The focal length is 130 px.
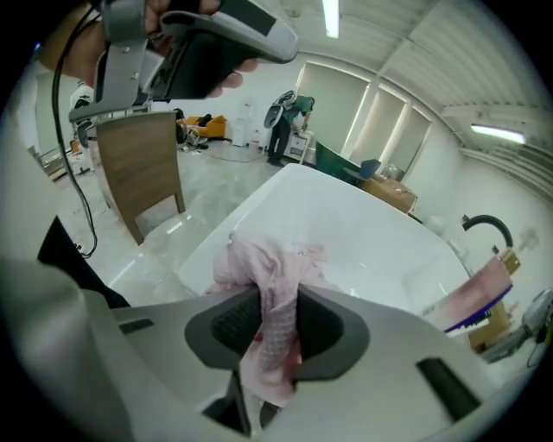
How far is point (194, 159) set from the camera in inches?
74.59

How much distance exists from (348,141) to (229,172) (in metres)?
2.92

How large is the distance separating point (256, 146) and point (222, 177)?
2.17m

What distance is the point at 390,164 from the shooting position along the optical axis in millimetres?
2711

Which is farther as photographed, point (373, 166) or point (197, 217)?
point (373, 166)

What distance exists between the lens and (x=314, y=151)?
3044 millimetres

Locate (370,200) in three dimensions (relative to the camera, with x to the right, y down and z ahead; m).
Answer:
(0.545, -0.124, 0.695)

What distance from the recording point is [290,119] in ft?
6.64

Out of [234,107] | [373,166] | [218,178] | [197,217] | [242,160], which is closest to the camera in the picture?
[197,217]

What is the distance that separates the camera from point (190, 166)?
1688mm

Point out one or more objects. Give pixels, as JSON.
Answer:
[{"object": "glossy white bathtub", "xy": [346, 224]}]

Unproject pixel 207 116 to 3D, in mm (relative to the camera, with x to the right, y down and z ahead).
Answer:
(-2029, -2923, 2790)

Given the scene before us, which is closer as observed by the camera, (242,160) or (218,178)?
(218,178)

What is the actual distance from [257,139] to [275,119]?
1.30 m

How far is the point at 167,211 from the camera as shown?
939 millimetres

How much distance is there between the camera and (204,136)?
9.318 feet

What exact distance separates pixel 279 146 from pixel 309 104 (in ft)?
3.24

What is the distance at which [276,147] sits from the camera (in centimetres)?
244.6
